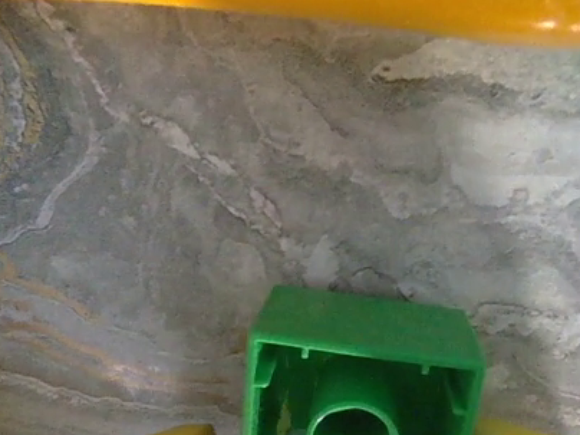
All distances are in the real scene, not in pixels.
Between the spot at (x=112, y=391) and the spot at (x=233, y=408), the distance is 2.3 cm.
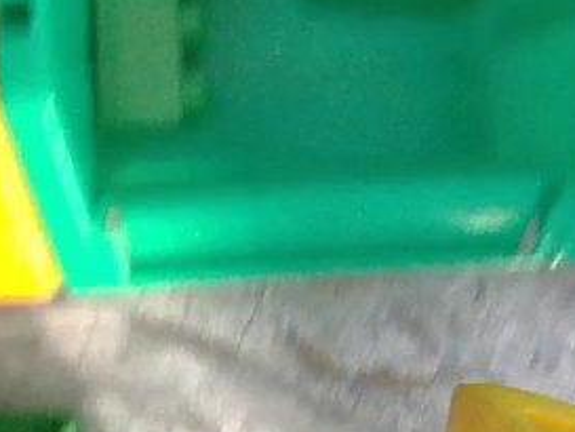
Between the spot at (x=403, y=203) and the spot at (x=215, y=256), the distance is 4.2 cm.
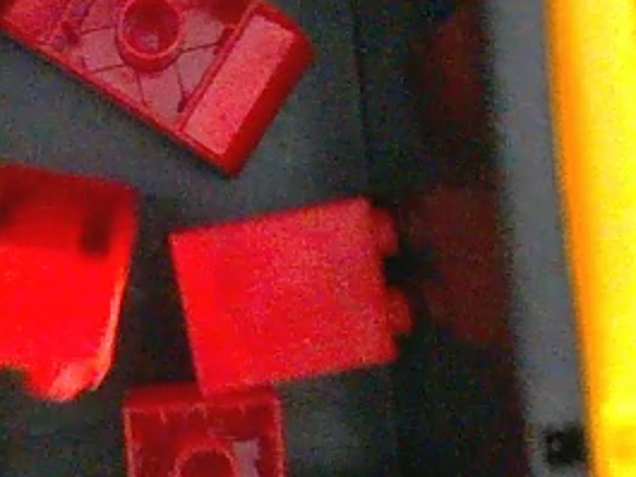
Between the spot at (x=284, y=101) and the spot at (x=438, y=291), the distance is 5.6 cm.
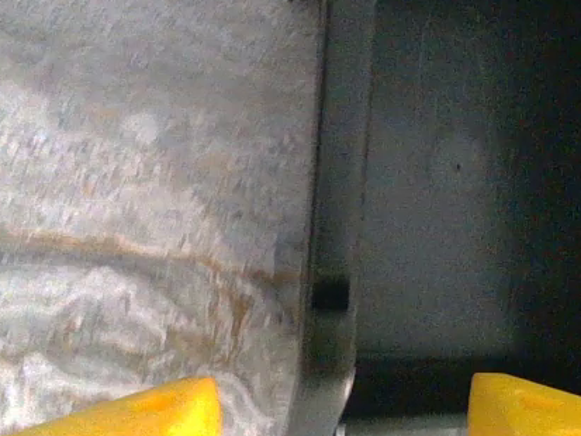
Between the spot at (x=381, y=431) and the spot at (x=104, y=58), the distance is 13.5 cm.
